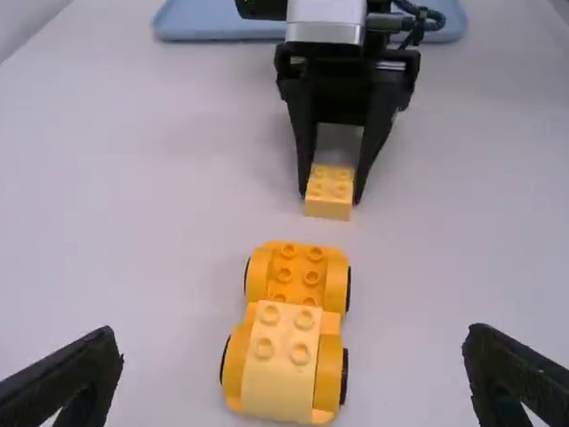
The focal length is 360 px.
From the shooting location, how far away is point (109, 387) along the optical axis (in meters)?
0.090

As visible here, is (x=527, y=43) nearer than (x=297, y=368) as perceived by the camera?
No

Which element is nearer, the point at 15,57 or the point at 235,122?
the point at 235,122

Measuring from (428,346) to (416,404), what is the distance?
0.104ft

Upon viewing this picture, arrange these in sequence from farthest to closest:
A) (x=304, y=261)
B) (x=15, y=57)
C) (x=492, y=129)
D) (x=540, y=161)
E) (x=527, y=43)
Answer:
1. (x=15, y=57)
2. (x=527, y=43)
3. (x=492, y=129)
4. (x=540, y=161)
5. (x=304, y=261)

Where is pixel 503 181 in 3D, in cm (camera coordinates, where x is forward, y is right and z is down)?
(26.9, 16.8, -2.5)

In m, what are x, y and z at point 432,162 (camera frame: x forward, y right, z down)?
(0.286, 0.120, -0.041)

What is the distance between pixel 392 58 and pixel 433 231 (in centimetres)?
12.1

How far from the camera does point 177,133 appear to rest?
0.325 m

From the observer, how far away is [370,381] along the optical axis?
7.32 inches

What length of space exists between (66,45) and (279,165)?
13.98 inches

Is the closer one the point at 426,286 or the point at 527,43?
the point at 426,286

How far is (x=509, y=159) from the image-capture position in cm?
28.4

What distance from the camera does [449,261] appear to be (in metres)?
0.228

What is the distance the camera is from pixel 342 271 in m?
0.194

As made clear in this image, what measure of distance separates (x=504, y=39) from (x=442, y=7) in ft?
0.303

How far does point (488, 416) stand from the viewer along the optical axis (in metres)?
0.082

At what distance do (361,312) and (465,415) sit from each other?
7.1 centimetres

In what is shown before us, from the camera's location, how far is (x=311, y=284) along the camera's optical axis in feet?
0.643

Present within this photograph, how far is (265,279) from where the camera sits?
0.196 metres

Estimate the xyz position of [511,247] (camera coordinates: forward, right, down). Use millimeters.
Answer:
(233, 151, 23)

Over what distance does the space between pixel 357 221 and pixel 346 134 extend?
9.6 cm

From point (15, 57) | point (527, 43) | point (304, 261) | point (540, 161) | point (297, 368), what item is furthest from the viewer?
point (15, 57)
